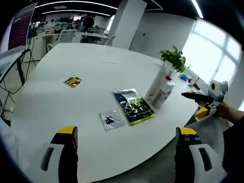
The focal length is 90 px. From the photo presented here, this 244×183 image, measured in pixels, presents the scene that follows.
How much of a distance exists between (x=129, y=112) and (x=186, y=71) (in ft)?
5.267

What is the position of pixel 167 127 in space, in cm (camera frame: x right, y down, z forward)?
(17.1, 14.1, 27.3)

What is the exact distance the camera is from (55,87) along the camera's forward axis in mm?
257

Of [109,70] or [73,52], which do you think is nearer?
[109,70]

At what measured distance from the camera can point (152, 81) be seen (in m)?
0.550

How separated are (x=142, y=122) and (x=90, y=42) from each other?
338.6 centimetres

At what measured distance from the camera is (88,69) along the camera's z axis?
420mm

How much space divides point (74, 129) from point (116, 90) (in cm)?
27.3

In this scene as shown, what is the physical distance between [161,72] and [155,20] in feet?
11.648

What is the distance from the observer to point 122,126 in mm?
238

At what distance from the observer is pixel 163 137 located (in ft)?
0.778

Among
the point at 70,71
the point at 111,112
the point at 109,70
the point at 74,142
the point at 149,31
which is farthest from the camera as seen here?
the point at 149,31

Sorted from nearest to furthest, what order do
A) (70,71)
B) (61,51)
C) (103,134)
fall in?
(103,134), (70,71), (61,51)

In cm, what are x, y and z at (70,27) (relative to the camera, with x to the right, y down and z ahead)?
(-258.6, -306.6, 267.4)

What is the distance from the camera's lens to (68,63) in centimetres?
40.9

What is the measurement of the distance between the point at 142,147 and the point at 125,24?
3199mm

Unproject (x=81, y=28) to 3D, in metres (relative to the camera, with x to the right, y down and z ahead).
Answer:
(-1.662, -2.491, 2.419)

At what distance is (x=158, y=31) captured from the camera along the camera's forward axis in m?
2.323

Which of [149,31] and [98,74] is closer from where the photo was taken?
[98,74]

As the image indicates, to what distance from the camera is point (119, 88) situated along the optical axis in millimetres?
373

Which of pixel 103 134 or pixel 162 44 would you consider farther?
pixel 162 44

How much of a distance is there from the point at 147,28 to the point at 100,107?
3.721 m

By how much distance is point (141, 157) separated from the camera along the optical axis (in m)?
0.172
